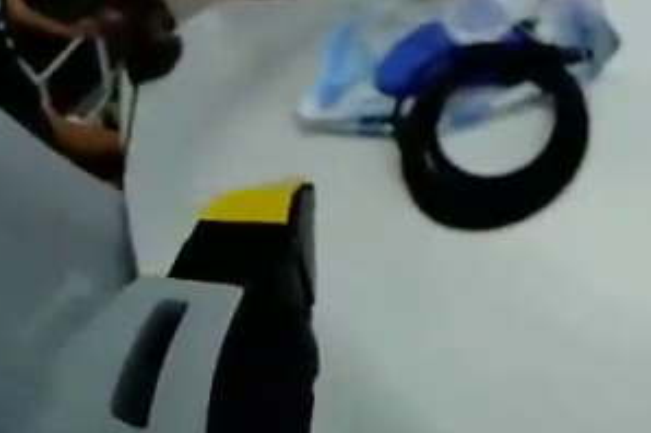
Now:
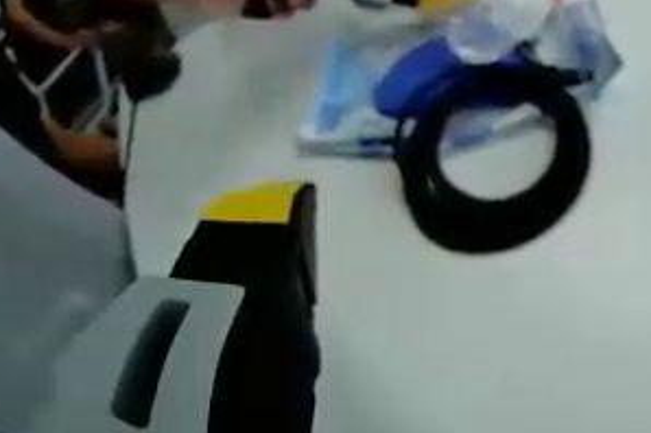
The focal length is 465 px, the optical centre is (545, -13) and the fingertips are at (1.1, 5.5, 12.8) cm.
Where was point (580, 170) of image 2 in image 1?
[578, 147]
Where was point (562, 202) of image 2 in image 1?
[561, 178]
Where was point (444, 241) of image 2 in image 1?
[442, 218]
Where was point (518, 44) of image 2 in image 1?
[518, 23]
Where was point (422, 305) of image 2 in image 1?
[420, 287]
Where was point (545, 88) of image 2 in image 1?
[544, 66]
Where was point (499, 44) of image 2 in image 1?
[497, 24]
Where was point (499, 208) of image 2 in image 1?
[497, 184]
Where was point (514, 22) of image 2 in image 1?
[509, 3]
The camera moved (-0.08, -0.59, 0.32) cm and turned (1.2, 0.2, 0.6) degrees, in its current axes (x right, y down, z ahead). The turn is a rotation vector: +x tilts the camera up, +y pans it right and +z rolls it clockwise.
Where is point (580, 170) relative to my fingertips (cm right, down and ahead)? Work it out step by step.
Match in image 1: (578, 147)
Lens distortion: too large to triangulate
Depth ≈ 21.6 cm
Right of the camera ≈ 1.7 cm
Down from the camera ≈ 9.0 cm
Offset = (right, down, depth) - fingertips = (1.7, 9.0, 21.6) - (1.1, 5.5, 12.8) = (0.6, 3.5, 8.8) cm
Would closing now pinch that exact spot? no
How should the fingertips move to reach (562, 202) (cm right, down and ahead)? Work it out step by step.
Match in image 1: (561, 178)
Lens distortion: too large to triangulate
Depth ≈ 20.3 cm
Right of the camera ≈ 0.8 cm
Down from the camera ≈ 10.2 cm
Offset = (right, down, depth) - fingertips = (0.8, 10.2, 20.3) - (1.1, 5.5, 12.8) = (-0.3, 4.7, 7.5) cm
Would closing now pinch that exact spot? no
